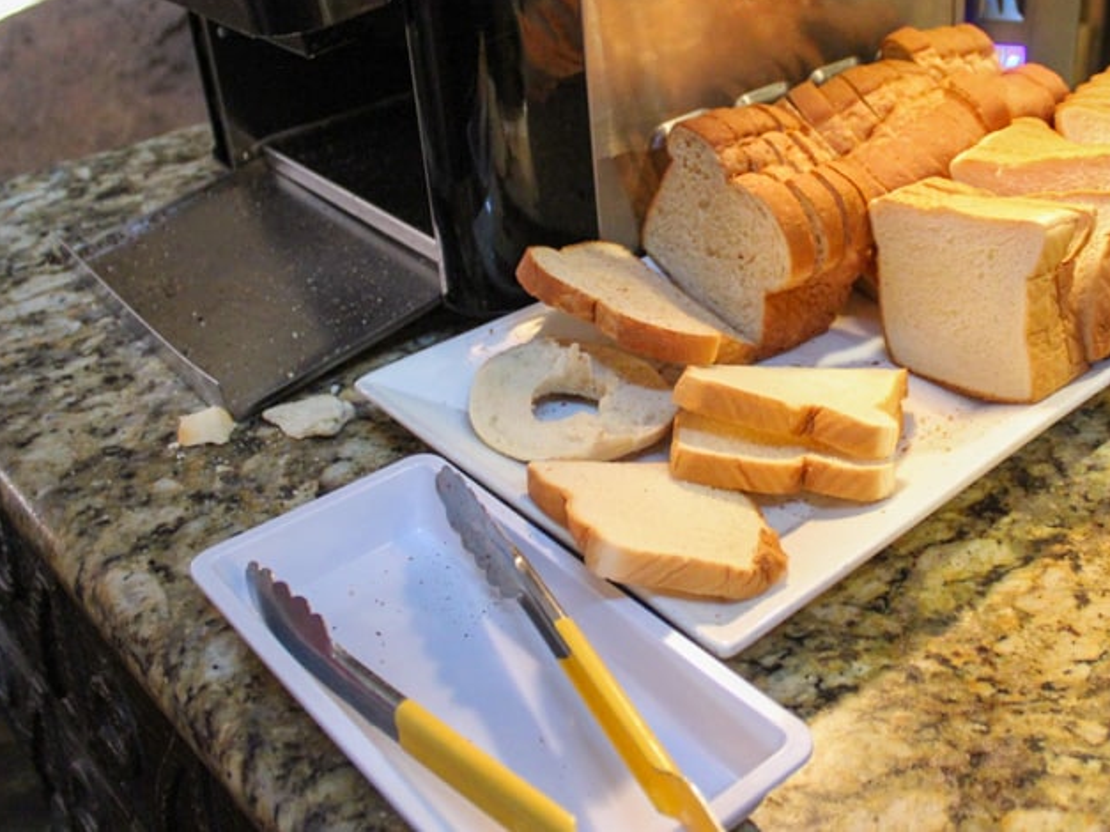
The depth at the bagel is 937 mm.
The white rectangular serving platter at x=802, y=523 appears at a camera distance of 838 mm.
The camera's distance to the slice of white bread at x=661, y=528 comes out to 809 mm.
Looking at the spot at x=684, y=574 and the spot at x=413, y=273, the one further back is the spot at x=413, y=273.
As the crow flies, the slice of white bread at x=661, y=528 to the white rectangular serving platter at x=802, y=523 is 72 mm.
